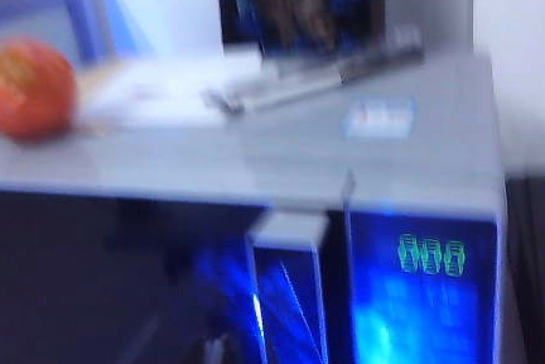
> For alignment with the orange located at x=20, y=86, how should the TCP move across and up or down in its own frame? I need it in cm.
left: 17.5 cm / down: 11.4 cm
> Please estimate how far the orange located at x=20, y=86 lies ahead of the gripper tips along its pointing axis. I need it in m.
around 0.303 m
